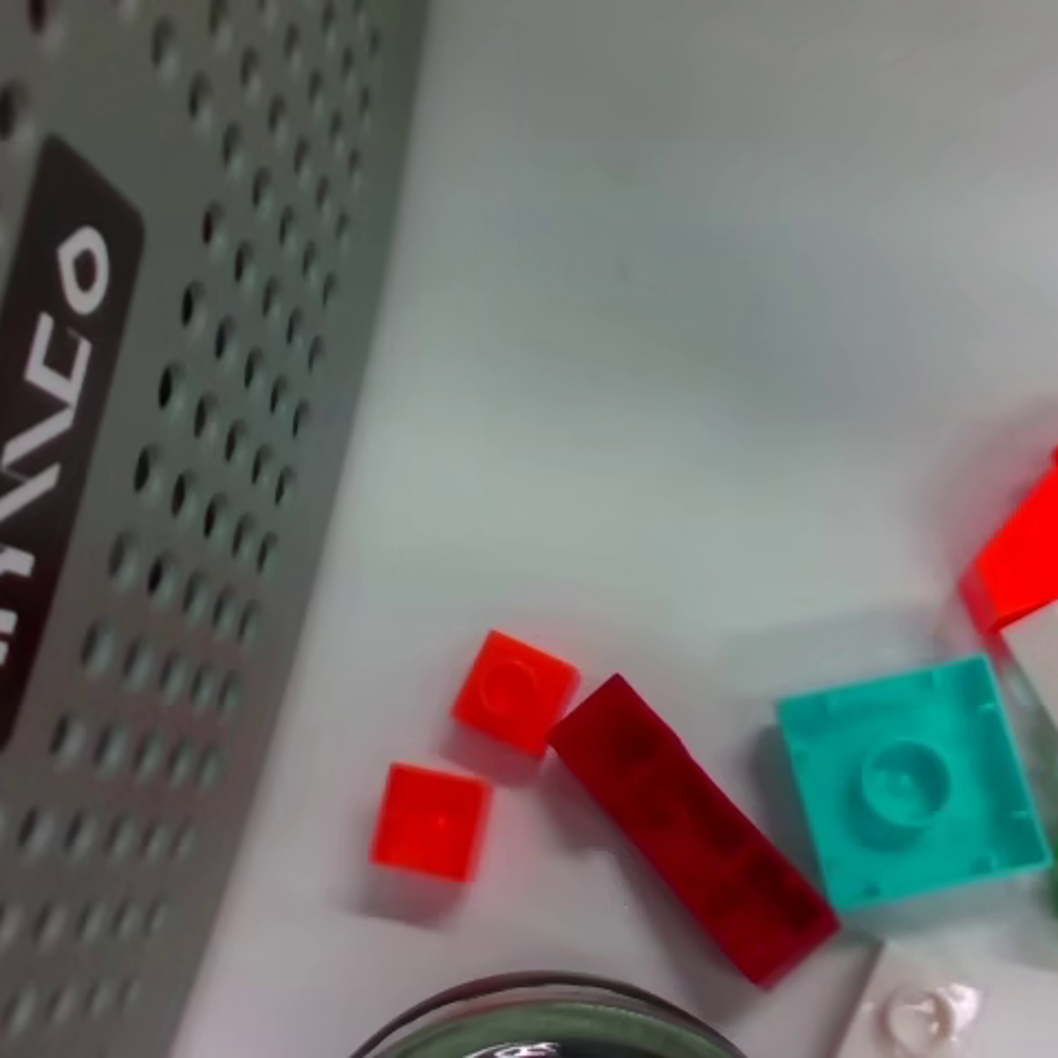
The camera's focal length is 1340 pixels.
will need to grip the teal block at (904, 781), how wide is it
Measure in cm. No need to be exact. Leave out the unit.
3
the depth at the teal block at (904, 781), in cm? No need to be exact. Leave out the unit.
20
